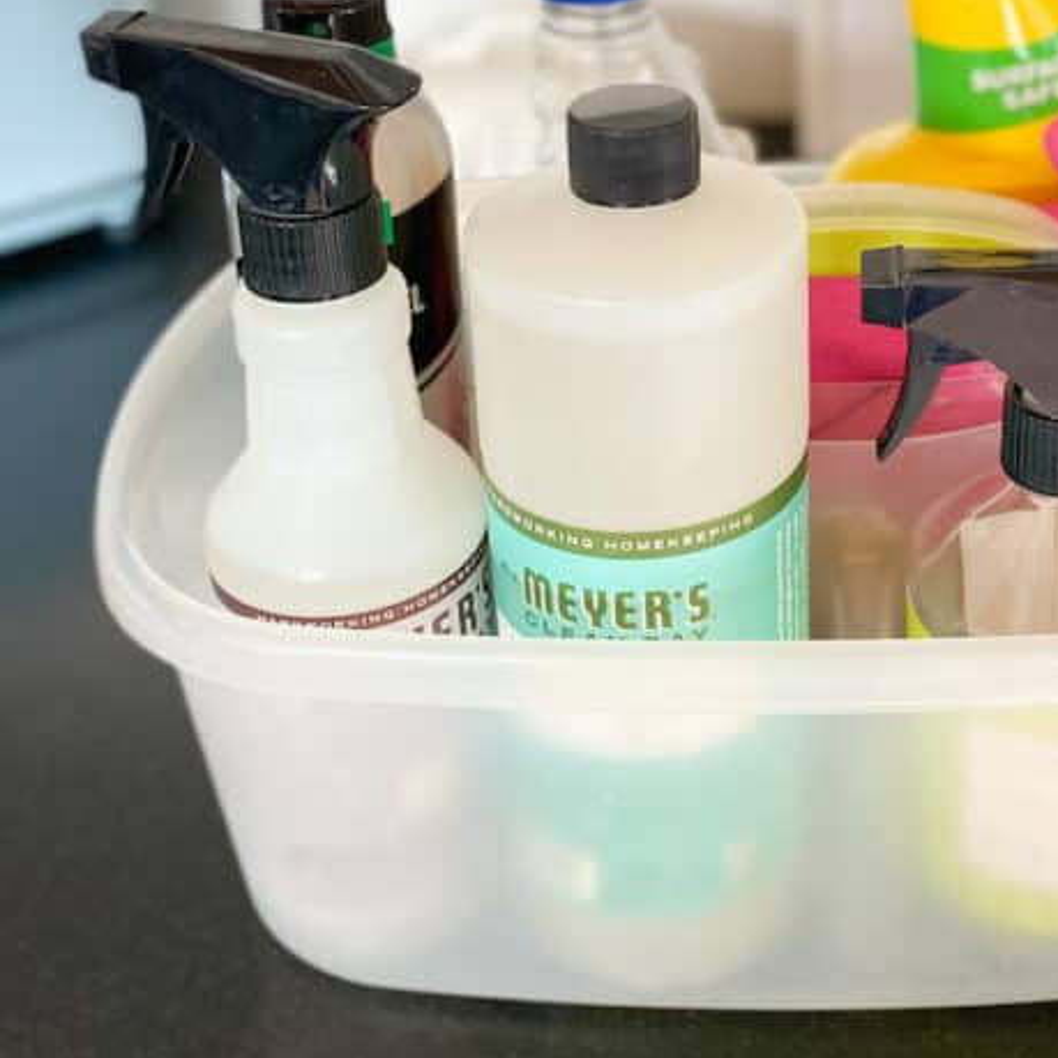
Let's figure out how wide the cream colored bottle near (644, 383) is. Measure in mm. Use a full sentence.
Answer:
The cream colored bottle near (644, 383) measures 83 mm across.
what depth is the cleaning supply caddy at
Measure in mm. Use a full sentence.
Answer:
The cleaning supply caddy is at a depth of 858 mm.
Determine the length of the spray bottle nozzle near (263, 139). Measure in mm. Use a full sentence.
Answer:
The estimated length of the spray bottle nozzle near (263, 139) is 92 mm.
